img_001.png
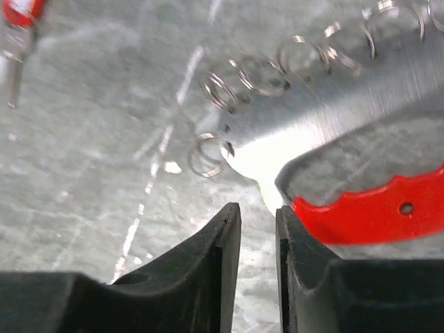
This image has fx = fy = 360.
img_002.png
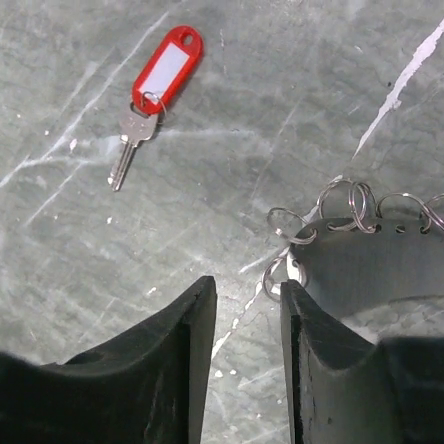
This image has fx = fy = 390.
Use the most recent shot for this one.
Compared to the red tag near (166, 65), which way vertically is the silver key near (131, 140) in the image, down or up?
Down
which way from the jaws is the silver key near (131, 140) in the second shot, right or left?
Left
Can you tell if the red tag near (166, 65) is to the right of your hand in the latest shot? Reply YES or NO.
NO
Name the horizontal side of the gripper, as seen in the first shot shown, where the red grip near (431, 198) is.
Right
